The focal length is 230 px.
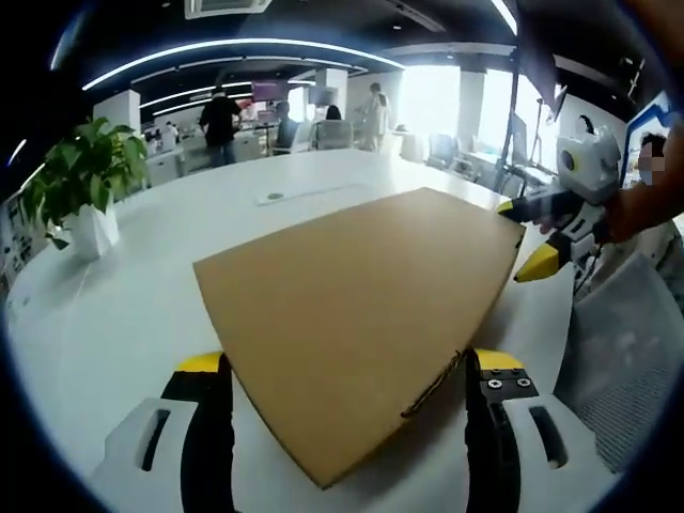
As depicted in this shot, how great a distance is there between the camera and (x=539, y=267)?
0.148 m

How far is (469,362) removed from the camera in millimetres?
93

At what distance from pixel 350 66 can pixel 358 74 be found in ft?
1.822

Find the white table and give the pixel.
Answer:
[119, 311]

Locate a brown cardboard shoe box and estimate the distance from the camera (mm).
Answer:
(353, 311), 108 mm

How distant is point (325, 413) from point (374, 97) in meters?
3.984

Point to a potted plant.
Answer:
[86, 182]

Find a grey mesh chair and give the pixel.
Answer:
(630, 352)

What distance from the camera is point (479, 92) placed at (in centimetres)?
325.4

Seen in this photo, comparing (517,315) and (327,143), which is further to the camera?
(327,143)

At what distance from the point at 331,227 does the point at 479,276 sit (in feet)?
0.389

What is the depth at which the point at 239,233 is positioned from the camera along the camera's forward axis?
352 mm

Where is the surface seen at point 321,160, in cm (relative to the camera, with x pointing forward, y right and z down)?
(87.2, -12.3, -38.7)

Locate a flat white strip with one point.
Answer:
(311,192)

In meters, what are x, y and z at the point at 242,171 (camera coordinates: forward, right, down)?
(0.741, -0.411, -0.313)

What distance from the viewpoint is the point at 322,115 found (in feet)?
10.154

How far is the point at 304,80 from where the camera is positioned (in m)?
5.165

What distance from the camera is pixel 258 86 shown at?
2.331 meters

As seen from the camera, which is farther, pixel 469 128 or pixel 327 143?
pixel 469 128

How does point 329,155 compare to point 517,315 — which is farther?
point 329,155

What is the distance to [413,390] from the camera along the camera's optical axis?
7.3cm

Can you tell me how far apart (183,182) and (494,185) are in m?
1.403
